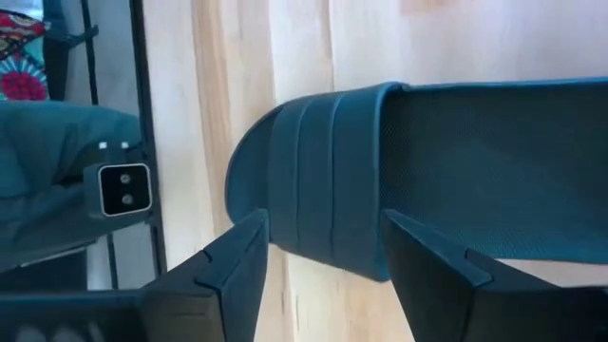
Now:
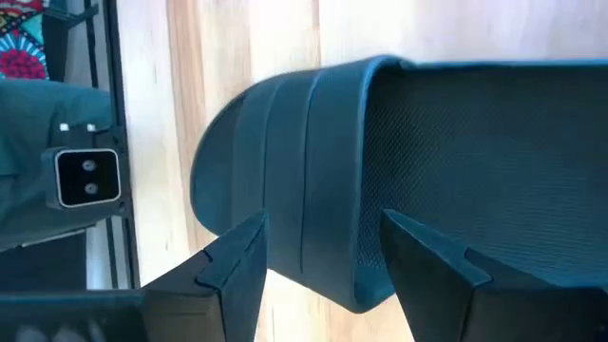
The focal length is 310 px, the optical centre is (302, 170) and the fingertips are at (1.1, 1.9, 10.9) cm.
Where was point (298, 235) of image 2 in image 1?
[329, 228]
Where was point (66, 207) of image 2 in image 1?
[107, 216]
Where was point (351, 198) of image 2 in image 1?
[372, 195]
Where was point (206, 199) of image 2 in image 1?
[241, 203]
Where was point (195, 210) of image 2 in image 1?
[229, 213]
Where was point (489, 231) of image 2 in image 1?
[486, 227]
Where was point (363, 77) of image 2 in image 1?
[376, 100]
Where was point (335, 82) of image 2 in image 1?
[354, 103]
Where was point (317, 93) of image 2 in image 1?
[339, 112]
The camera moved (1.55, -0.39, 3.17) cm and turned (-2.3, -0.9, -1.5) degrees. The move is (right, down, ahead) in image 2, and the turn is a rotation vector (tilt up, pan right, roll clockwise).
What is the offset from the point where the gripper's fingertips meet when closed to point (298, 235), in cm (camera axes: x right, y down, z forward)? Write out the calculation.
Same point in image 1: (329, 228)
Lens distortion: small
With the camera's turn undone = (329, 228) rotated by (2.3, 0.9, 1.5) degrees = (332, 216)
Disparity in x = 332 - 298 = 34 px
Pixels from centre = 332 - 302 = 30 px
Depth = (focal length × move right - pixels from centre × move ahead) / disparity = (310 × 1.55 - 30 × 3.17) / 34 = (480.5 - 95.1) / 34 = 385.4 / 34 = 11.3 cm
Right of the camera = (x - centre x) × depth / focal length = (298 - 302) × 11.3 / 310 = -0.1 cm
Down from the camera = (y - centre y) × depth / focal length = (235 - 170) × 11.3 / 310 = 2.4 cm
From the fingertips = (right, down, depth) - fingertips = (-0.1, 2.4, 11.3) - (1.1, 1.9, 10.9) = (-1.2, 0.5, 0.4) cm
If I closed now, would that point be between the fingertips? yes
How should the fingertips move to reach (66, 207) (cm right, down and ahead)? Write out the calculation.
Same point in image 1: (107, 216)
Lens distortion: small
With the camera's turn undone = (107, 216) rotated by (2.3, 0.9, 1.5) degrees = (114, 198)
Disparity in x = 114 - 66 = 48 px
Pixels from centre = 114 - 302 = -188 px
Depth = (focal length × move right - pixels from centre × move ahead) / disparity = (310 × 1.55 - (-188) × 3.17) / 48 = (480.5 - (-595.96)) / 48 = 1076.46 / 48 = 22.4 cm
Right of the camera ≈ -17.3 cm
Down from the camera ≈ 2.7 cm
From the fingertips = (right, down, depth) - fingertips = (-17.3, 2.7, 22.4) - (1.1, 1.9, 10.9) = (-18.4, 0.8, 11.5) cm
If I closed now, would that point be between the fingertips? no
